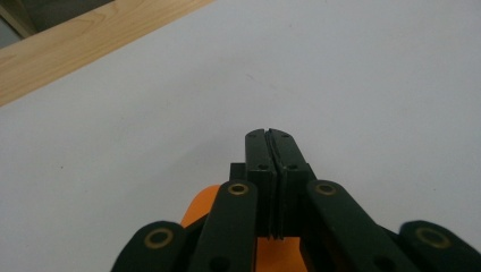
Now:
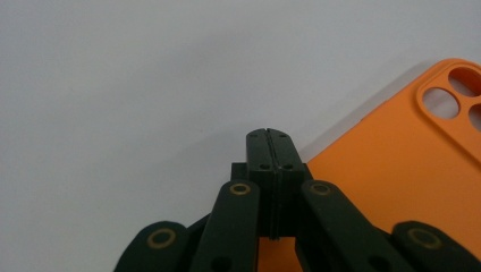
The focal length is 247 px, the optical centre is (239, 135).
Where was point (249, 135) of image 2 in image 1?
on the gripper
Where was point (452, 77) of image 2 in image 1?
out of view
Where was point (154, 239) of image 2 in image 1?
on the gripper
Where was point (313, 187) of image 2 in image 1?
on the gripper
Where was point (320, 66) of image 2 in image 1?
out of view
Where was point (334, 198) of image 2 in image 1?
on the gripper
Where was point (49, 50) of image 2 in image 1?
out of view
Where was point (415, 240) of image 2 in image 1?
on the gripper
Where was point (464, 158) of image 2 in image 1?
out of view
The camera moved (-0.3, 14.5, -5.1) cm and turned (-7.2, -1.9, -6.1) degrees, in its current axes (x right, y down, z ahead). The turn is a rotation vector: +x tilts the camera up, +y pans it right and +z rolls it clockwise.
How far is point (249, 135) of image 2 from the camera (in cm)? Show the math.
Match in image 1: it moves with the camera, so can't triangulate
Estimated depth ≈ 9.2 cm
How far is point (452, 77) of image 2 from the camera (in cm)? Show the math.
Match in image 1: out of view, so can't triangulate
Estimated depth ≈ 12.8 cm
